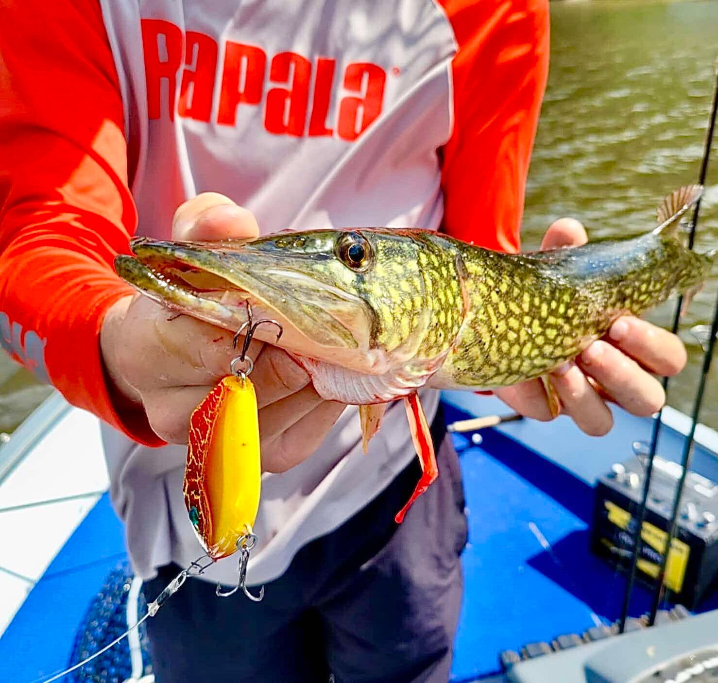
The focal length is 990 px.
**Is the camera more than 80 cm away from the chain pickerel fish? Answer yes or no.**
No.

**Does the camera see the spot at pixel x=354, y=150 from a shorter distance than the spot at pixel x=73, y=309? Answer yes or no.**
No.

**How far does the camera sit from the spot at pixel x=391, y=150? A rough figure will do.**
Approx. 57 cm.

